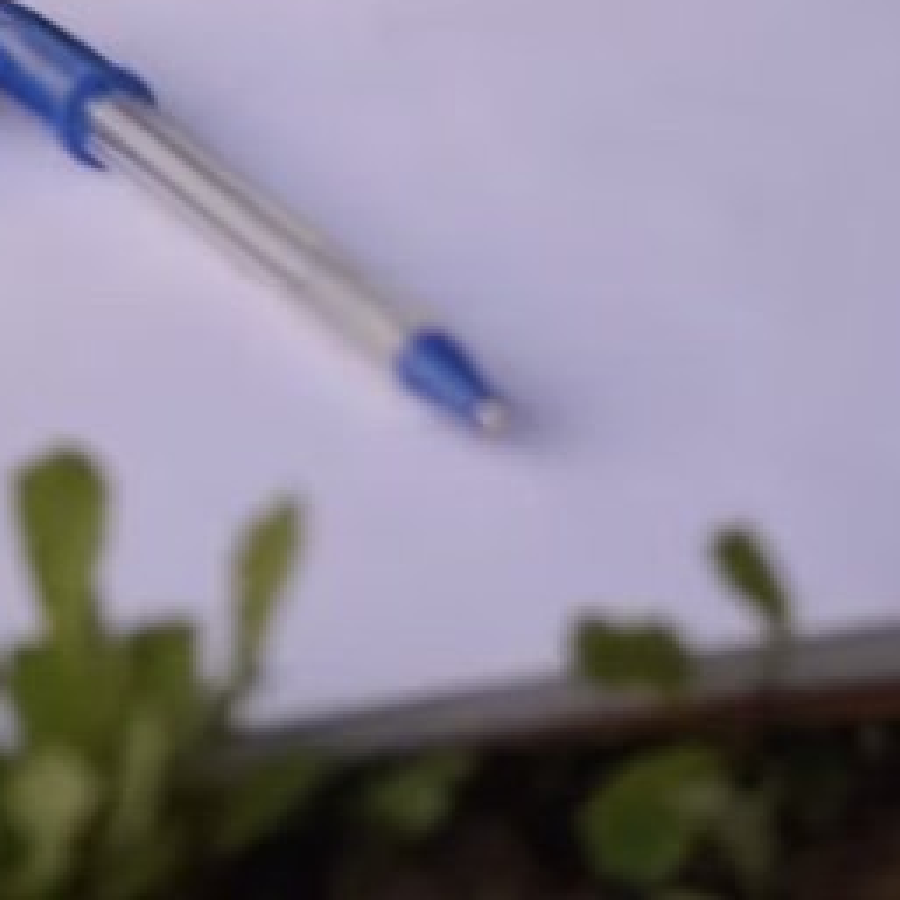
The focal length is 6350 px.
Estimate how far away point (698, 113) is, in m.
1.20
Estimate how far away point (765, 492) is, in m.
1.10
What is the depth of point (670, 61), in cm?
121.5
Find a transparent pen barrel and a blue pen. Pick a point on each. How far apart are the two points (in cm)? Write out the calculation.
Transparent pen barrel: pixel (250, 225), depth ~ 116.8 cm
Blue pen: pixel (211, 201), depth ~ 117.9 cm
Gap across the image ~ 0.8 cm
Depth gap = 117.9 - 116.8 = 1.1 cm
Total distance = sqrt(gap across the image**2 + depth gap**2) = sqrt(0.8**2 + 1.1**2) = 1.4 cm
